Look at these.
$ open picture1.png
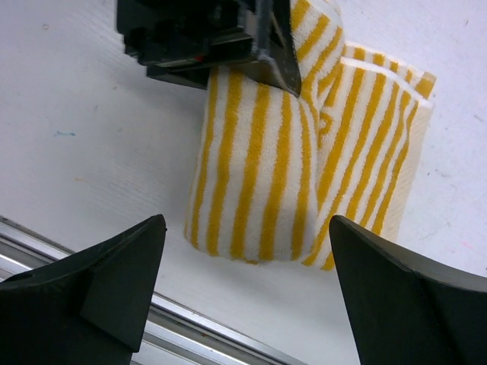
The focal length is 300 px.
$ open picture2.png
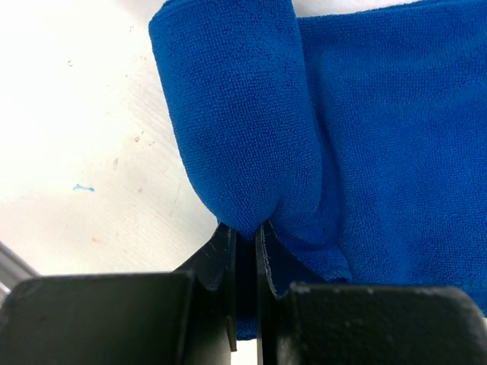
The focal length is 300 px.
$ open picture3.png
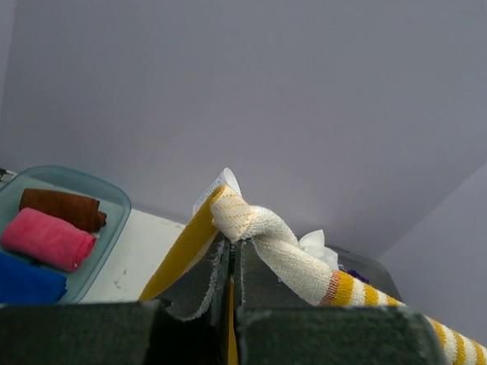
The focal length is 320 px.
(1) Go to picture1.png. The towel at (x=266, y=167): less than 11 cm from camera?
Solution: no
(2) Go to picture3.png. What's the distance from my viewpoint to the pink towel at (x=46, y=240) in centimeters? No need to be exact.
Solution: 63 cm
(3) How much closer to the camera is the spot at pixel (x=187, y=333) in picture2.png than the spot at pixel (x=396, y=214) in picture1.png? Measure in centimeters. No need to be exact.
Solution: 22 cm
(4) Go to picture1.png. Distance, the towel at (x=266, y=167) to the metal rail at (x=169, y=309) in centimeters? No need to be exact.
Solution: 17 cm
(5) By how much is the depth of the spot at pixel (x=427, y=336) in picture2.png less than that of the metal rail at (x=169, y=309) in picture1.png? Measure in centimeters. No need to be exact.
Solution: 23 cm
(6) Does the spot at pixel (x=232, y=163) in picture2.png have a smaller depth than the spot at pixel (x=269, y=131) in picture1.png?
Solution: yes
